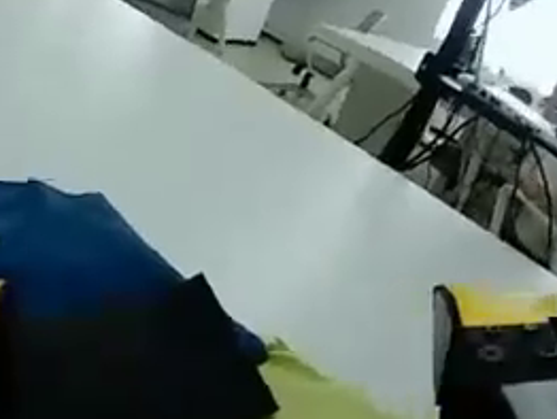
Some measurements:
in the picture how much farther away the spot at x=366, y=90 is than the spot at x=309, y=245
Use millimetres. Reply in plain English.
My estimate is 2364 millimetres.

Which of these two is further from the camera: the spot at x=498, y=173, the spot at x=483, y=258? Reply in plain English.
The spot at x=498, y=173 is more distant.

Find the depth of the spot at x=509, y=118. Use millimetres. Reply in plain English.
About 622 millimetres.

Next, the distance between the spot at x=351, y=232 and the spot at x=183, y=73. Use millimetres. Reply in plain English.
roughly 325 millimetres

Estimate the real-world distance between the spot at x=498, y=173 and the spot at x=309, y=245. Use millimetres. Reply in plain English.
Approximately 1743 millimetres.

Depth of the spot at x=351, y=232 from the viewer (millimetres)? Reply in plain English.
Depth: 407 millimetres.

